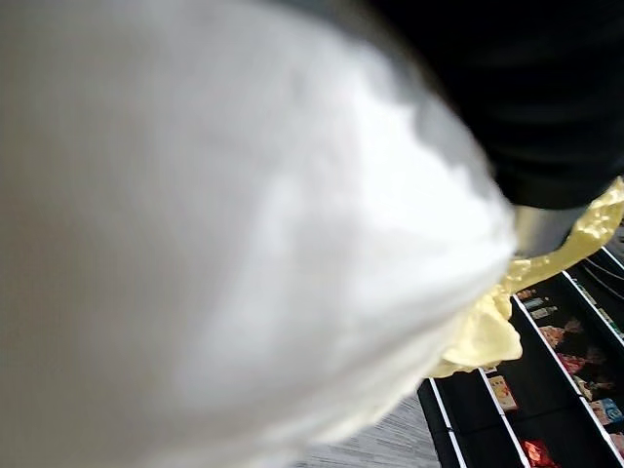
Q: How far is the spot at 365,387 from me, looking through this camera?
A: About 7.7 cm
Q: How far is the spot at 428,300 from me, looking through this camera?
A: About 6.7 cm
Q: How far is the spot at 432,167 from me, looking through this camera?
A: About 6.1 cm
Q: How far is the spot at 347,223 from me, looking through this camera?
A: About 5.8 cm
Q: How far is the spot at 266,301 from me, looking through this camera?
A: About 5.7 cm
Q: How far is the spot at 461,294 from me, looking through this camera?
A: About 7.1 cm
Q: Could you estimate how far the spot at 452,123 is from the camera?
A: About 6.0 cm
